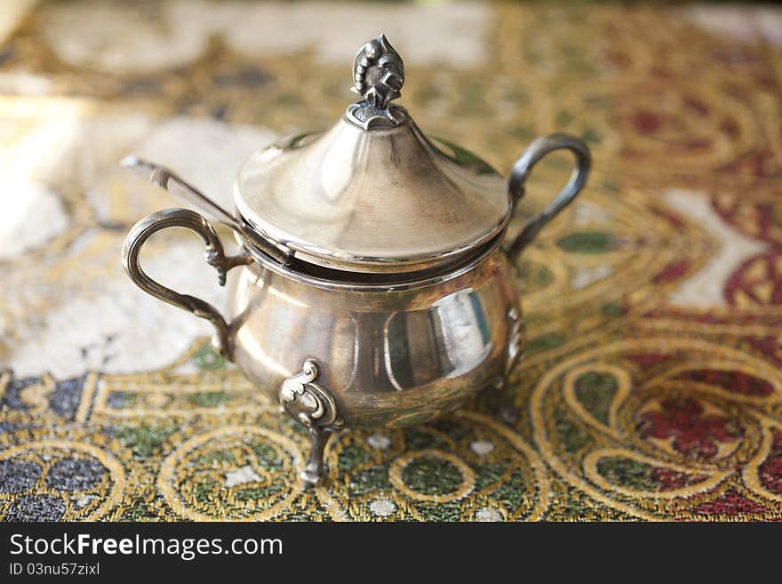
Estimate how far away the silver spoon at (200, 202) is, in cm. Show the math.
Opposite edges: (126, 156), (289, 257)
Real size across the line of sight ≈ 6.0 cm
Apparent size = sqrt((289 - 126)^2 + (257 - 156)^2) = 192 px
Focal length ≈ 1070 px
Distance from the camera = focal length * real size / apparent size = 1070 * 6.0 / 192 = 33.4 cm
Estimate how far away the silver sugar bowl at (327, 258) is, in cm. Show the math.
Opposite edges: (212, 341), (586, 144)
Real size across the line of sight ≈ 13.3 cm
Apparent size = sqrt((586 - 212)^2 + (341 - 144)^2) = 423 px
Distance from the camera = focal length * real size / apparent size = 1070 * 13.3 / 423 = 33.6 cm
